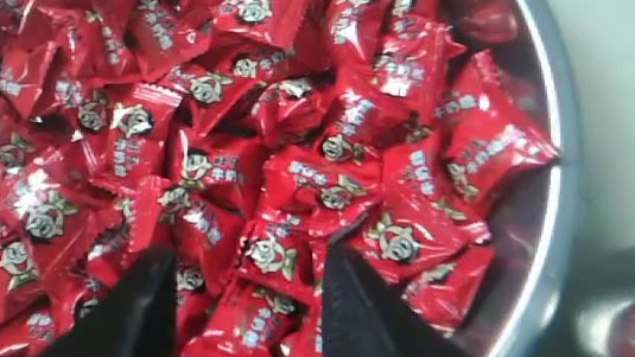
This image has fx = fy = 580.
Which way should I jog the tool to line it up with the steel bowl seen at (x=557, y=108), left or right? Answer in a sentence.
To center on the steel bowl seen at (x=557, y=108), the arm must translate right.
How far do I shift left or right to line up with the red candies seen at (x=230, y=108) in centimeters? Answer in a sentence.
The side-to-side move that centers the gripper on the red candies seen at (x=230, y=108) is 0.6 cm to the left.
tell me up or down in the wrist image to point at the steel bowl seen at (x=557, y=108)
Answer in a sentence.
The gripper, to aim squarely at the steel bowl seen at (x=557, y=108), must move in the image up.
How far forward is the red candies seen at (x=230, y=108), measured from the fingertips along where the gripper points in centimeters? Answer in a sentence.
The along-axis distance from the fingertips to the red candies seen at (x=230, y=108) works out to 9.4 cm.
